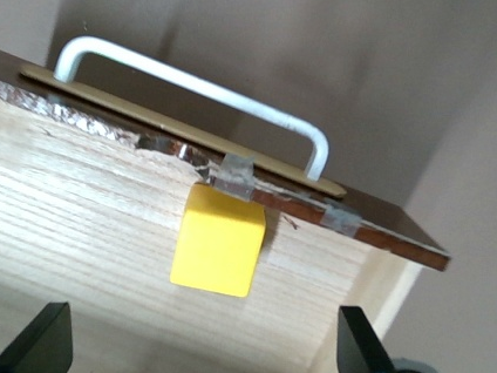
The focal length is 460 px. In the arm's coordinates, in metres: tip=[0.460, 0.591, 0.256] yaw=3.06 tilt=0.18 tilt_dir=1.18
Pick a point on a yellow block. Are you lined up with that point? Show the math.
Yellow block: at (220, 235)
Going straight down, the gripper lands at: (239, 135)
Error right in the picture ≈ -0.005 m
Error up in the picture ≈ -0.018 m
Picture right, in the arm's axes = (cos(yaw), sin(yaw)) = (cos(3.06), sin(3.06)) = (-0.997, 0.082)
Picture up, in the arm's axes = (-sin(yaw), cos(yaw)) = (-0.082, -0.997)
Move = error right × picture right + error up × picture up = -0.005 × (-0.997, 0.082) + (-0.018) × (-0.082, -0.997) = (0.006, 0.018) m
Goal = tip + move = (0.460, 0.591) + (0.006, 0.018) = (0.466, 0.609) m
Length of the move = √(0.006² + 0.018²) = 0.019 m
Lined up (within 0.02 m)? 0.019 < 0.02, so yes
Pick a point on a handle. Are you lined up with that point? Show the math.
Handle: at (77, 47)
Going straight down, the gripper lands at: (239, 135)
Error right in the picture ≈ -0.083 m
Error up in the picture ≈ 0.088 m
Picture right, in the arm's axes = (cos(yaw), sin(yaw)) = (cos(3.06), sin(3.06)) = (-0.997, 0.082)
Picture up, in the arm's axes = (-sin(yaw), cos(yaw)) = (-0.082, -0.997)
Move = error right × picture right + error up × picture up = -0.083 × (-0.997, 0.082) + 0.088 × (-0.082, -0.997) = (0.076, -0.095) m
Goal = tip + move = (0.460, 0.591) + (0.076, -0.095) = (0.536, 0.496) m
Length of the move = √(0.076² + (-0.095)²) = 0.122 m
Lined up (within 0.02 m)? 0.122 ≥ 0.02, so no
